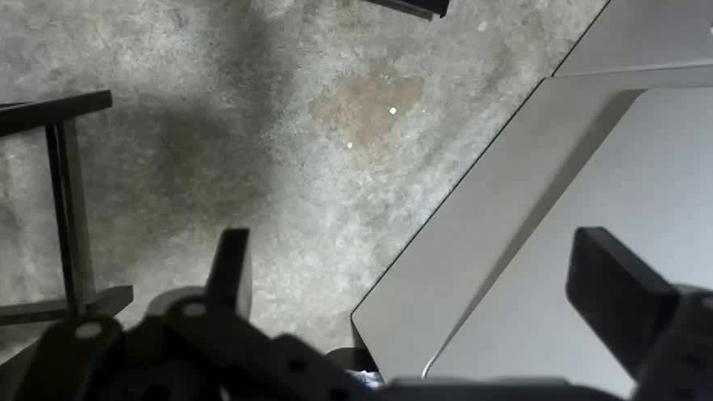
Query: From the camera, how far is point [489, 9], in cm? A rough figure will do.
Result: 130 centimetres
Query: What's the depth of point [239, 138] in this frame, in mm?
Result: 1241 millimetres
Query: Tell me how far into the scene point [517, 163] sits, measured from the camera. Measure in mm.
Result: 1173 millimetres
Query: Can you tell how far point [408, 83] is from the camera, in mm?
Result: 1292 millimetres
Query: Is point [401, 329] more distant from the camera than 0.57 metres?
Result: Yes
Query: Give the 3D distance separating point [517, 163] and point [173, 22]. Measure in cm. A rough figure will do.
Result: 74 centimetres
